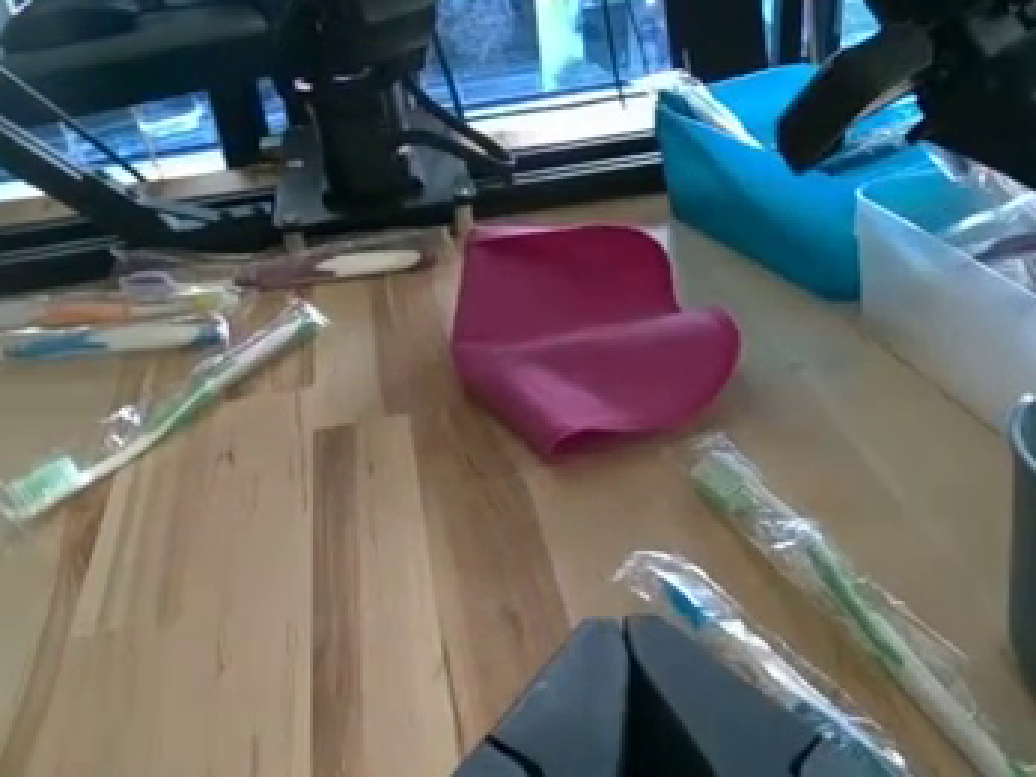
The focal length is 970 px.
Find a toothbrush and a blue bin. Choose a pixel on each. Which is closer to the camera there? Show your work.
Toothbrush: pixel (25, 498), depth: about 40.9 cm
Blue bin: pixel (778, 215), depth: about 51.4 cm
Compare the depths: 40.9 < 51.4
Closer to the camera: toothbrush
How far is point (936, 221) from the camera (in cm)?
44.7
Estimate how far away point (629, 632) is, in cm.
9.9
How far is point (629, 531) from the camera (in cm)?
36.2
